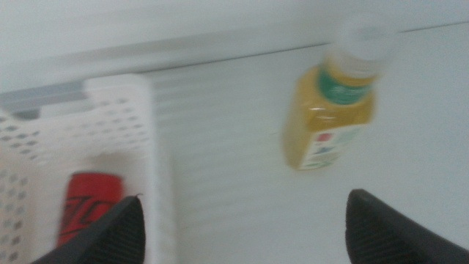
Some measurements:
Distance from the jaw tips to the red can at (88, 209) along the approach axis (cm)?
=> 15.9
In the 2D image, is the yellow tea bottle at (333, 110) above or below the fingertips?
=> Above.
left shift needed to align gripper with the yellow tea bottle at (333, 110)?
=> No.
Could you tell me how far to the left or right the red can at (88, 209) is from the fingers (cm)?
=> 13.7 to the left
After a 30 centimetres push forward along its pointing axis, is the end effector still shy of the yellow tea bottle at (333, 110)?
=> No.
